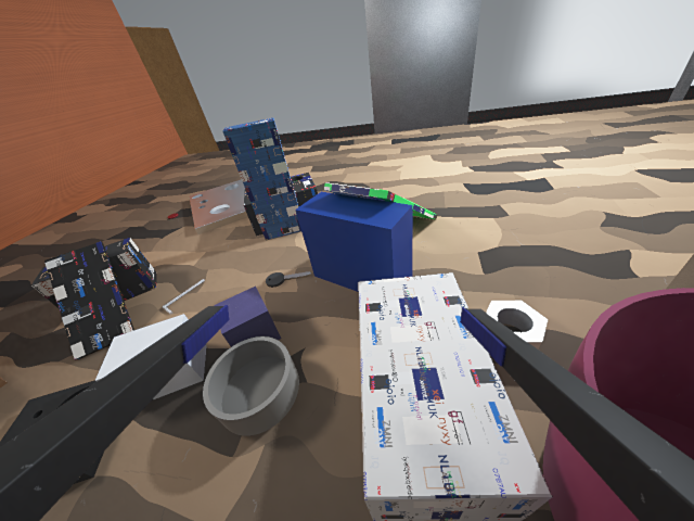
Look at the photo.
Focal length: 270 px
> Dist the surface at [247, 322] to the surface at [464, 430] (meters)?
0.168 m.
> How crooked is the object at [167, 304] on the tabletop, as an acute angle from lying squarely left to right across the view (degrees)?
54°.
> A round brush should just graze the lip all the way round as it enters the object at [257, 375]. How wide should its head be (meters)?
0.056 m.
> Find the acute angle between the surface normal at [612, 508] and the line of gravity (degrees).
87°.
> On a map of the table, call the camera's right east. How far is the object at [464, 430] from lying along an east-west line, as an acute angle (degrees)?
89°.
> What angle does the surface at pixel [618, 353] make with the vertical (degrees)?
6°.
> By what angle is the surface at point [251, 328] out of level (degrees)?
90°.
